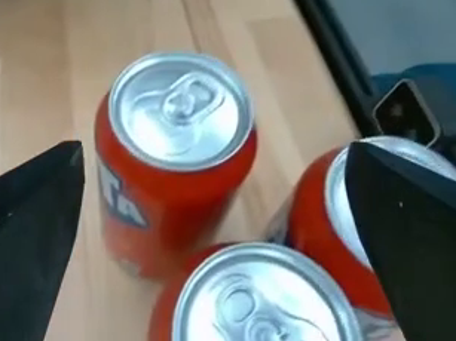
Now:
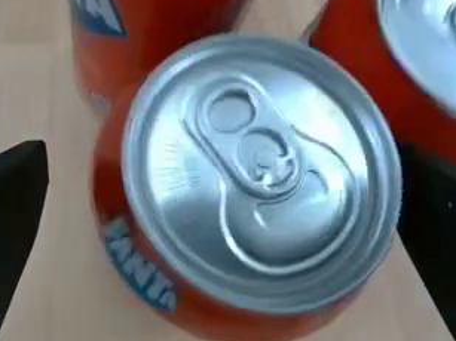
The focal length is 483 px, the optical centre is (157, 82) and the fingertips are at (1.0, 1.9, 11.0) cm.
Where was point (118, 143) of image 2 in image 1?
[168, 338]
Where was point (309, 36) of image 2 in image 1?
[285, 216]
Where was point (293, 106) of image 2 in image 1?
[283, 295]
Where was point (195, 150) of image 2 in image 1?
[218, 335]
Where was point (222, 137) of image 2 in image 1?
[235, 325]
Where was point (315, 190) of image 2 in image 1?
out of view
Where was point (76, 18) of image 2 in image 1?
[108, 212]
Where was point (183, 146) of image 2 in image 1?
[210, 333]
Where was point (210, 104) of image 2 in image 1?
[224, 301]
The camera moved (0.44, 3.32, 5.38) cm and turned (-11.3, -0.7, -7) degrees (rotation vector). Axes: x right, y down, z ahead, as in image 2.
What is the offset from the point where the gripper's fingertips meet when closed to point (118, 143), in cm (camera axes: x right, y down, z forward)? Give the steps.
In image 1: (168, 338)
Lens distortion: small
Without the rotation = (168, 338) rotated by (11.3, 0.7, 7) degrees = (150, 226)
Shift in y = 226 - 143 = 83 px
Pixels from centre = 226 - 82 = 144 px
Depth = (focal length * move down - pixels from centre * move ahead) / shift = (483 * 3.32 - 144 * 5.38) / 83 = (1603.56 - 774.72) / 83 = 828.84 / 83 = 10.0 cm
Right of the camera = (x - centre x) * depth / focal length = (118 - 157) * 10.0 / 483 = -0.8 cm
Down from the camera = (y - centre y) * depth / focal length = (143 - 82) * 10.0 / 483 = 1.3 cm
From the fingertips = (right, down, depth) - fingertips = (-0.8, 1.3, 10.0) - (1.0, 1.9, 11.0) = (-1.8, -0.6, -1.0) cm
Between the fingers? yes
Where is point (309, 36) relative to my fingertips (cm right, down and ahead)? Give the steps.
In image 1: (285, 216)
Lens distortion: small
Without the rotation = (285, 216) rotated by (11.3, 0.7, 7) degrees = (275, 132)
Shift in y = 132 - 36 = 96 px
Pixels from centre = 132 - 82 = 50 px
Depth = (focal length * move down - pixels from centre * move ahead) / shift = (483 * 3.32 - 50 * 5.38) / 96 = (1603.56 - 269) / 96 = 1334.56 / 96 = 13.9 cm
Right of the camera = (x - centre x) * depth / focal length = (309 - 157) * 13.9 / 483 = 4.4 cm
Down from the camera = (y - centre y) * depth / focal length = (36 - 82) * 13.9 / 483 = -1.3 cm
From the fingertips = (right, down, depth) - fingertips = (4.4, -1.3, 13.9) - (1.0, 1.9, 11.0) = (3.4, -3.2, 2.9) cm
Between the fingers? no
